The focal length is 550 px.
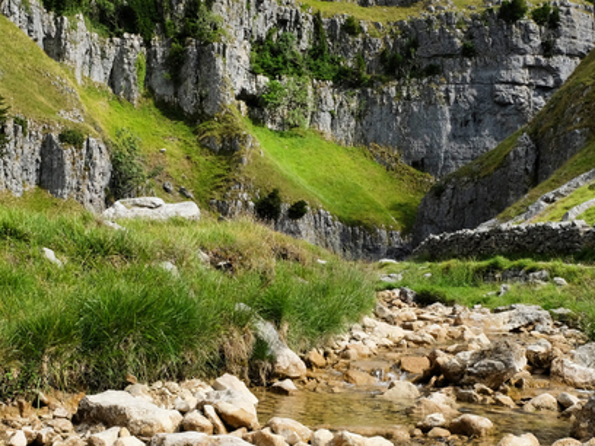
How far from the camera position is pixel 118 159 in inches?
2415

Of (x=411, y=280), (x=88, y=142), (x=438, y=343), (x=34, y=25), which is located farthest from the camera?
(x=34, y=25)

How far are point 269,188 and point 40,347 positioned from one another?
219 ft

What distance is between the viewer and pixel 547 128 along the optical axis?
49782 millimetres

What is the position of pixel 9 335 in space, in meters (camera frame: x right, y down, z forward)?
(-2.99, 1.17, 5.90)

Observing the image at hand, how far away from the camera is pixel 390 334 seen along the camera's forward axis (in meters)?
12.4

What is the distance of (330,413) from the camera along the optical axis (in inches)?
261

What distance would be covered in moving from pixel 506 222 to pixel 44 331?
33.1m

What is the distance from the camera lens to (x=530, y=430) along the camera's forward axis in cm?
589

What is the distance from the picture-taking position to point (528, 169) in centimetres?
5157

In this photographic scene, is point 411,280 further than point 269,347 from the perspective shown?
Yes

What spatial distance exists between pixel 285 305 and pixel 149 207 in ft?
45.5

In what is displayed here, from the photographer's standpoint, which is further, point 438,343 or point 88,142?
point 88,142

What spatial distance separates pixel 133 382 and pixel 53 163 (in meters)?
52.3

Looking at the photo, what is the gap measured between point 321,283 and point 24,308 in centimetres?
656

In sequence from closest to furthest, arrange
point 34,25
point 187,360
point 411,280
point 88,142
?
point 187,360
point 411,280
point 88,142
point 34,25

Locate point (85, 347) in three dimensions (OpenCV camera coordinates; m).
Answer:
(-2.46, 1.44, 6.56)

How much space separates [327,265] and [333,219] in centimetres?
6218

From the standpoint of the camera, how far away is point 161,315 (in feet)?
23.4

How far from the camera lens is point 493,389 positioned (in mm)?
7561

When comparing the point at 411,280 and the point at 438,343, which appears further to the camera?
the point at 411,280

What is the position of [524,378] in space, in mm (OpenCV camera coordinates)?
(3220, 2190, 7838)

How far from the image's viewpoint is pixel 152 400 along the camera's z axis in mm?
6276
